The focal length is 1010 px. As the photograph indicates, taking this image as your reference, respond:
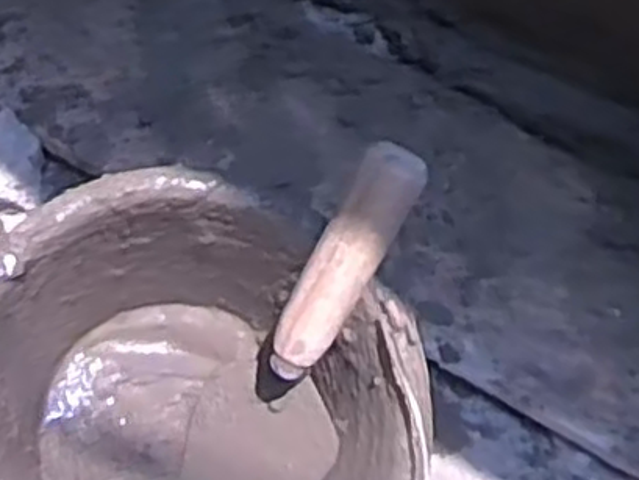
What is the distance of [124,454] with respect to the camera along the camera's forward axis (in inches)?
24.15

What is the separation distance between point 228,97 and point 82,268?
0.678 ft

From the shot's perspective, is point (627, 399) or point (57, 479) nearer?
point (57, 479)

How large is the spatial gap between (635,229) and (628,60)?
0.112 metres

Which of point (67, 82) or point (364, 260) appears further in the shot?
point (67, 82)

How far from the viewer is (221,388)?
1.973ft

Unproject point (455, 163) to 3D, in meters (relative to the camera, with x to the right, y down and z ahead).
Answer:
(0.091, -0.051, 0.705)

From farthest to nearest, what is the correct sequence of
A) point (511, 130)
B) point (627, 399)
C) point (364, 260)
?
1. point (511, 130)
2. point (627, 399)
3. point (364, 260)

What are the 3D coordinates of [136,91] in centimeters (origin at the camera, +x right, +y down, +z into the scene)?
(-12.8, -10.3, 70.7)

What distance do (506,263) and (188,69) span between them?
25.8 centimetres

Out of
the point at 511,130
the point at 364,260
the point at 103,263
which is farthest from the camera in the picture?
the point at 511,130

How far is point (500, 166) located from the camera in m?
0.711

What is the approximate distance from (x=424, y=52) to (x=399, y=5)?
0.125 ft

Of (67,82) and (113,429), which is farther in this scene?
(67,82)

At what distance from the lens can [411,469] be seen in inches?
20.45

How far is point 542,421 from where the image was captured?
0.668 metres

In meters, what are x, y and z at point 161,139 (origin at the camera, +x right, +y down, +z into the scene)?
(-0.110, -0.069, 0.700)

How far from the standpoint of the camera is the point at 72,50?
27.98 inches

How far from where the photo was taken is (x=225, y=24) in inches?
28.84

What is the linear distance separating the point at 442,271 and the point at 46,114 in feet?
0.957

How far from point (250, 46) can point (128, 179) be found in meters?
0.229

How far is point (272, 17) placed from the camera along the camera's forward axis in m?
0.737

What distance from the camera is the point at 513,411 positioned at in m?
0.691
